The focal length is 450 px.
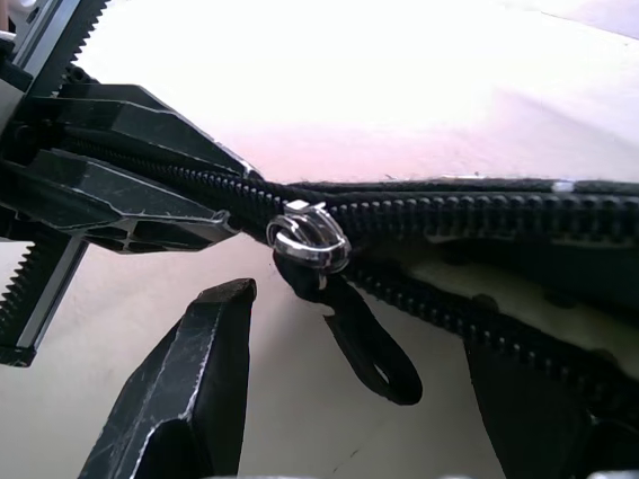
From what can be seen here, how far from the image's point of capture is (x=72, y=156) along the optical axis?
0.095 meters

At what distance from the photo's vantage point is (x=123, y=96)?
96 mm

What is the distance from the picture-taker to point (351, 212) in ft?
0.233

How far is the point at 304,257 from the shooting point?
0.229 feet

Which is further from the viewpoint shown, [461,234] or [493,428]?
[493,428]

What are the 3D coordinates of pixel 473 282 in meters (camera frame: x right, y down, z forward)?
(0.024, 0.007, 0.068)

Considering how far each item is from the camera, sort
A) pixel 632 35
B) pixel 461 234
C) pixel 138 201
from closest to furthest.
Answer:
pixel 461 234
pixel 138 201
pixel 632 35

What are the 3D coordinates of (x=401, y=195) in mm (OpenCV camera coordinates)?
(12, -7, 67)

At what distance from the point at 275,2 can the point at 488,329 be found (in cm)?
37.7

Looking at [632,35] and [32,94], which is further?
[632,35]

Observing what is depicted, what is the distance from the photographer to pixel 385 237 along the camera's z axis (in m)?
0.071

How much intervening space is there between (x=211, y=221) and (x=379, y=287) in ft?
0.105

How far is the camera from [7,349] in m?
0.111

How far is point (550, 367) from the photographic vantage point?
2.46 inches

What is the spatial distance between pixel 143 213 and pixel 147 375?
0.032m

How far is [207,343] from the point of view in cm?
6.9

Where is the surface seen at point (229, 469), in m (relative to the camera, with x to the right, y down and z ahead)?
(-0.014, 0.035, 0.066)

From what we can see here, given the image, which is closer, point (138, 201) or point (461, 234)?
point (461, 234)

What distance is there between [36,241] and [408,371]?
9.4cm

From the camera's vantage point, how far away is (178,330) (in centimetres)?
7.4

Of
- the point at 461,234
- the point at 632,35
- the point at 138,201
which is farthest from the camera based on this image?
the point at 632,35
